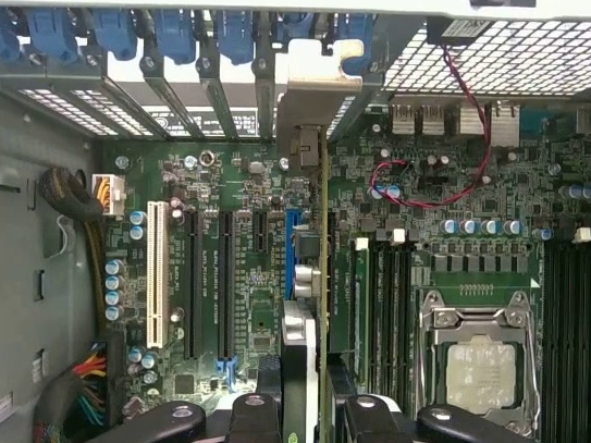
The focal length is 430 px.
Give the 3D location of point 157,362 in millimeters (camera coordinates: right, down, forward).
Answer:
(-84, 86, 255)

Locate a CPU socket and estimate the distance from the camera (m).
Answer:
(477, 366), 0.263 m

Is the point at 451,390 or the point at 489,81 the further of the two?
the point at 451,390

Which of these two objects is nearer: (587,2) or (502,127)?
(587,2)

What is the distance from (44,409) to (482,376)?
0.243 m

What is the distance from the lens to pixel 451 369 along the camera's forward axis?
26.2 centimetres

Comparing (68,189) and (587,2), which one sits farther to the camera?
(68,189)

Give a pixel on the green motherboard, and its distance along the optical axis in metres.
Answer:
[253, 186], 0.264 metres

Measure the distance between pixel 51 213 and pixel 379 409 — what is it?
18.7 centimetres

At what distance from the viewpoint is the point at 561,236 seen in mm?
259

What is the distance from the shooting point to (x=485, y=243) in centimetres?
27.0

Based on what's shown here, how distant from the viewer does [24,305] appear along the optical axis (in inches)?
7.31

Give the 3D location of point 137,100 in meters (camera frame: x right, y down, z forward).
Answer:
(-0.069, -0.053, 0.186)

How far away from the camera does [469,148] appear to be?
270mm

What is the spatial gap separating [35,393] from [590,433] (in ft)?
1.065

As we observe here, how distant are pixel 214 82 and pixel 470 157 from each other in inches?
6.99

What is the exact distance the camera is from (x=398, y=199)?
0.891ft

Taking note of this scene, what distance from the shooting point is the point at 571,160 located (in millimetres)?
277

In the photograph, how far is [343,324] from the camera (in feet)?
0.866

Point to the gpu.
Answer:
(305, 372)
